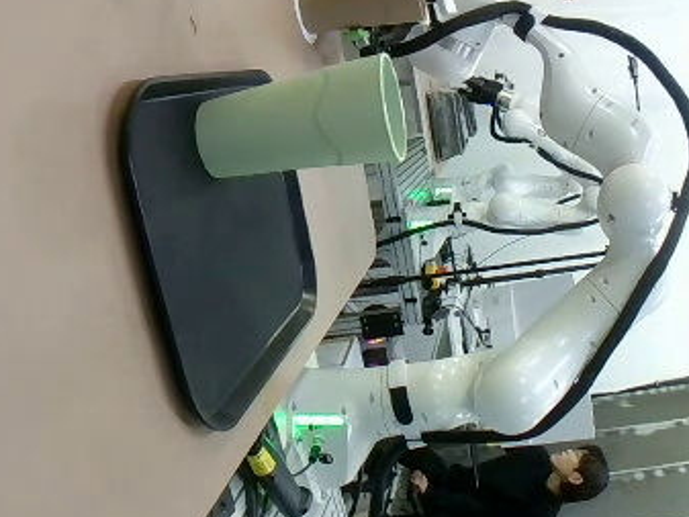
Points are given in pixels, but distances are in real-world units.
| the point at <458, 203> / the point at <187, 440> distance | 213.6 cm. |
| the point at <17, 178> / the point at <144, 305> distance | 14.1 cm. |
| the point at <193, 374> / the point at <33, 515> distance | 19.7 cm. |
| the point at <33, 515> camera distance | 33.7 cm. |
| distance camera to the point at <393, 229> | 242.4 cm. |
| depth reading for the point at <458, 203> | 255.9 cm. |
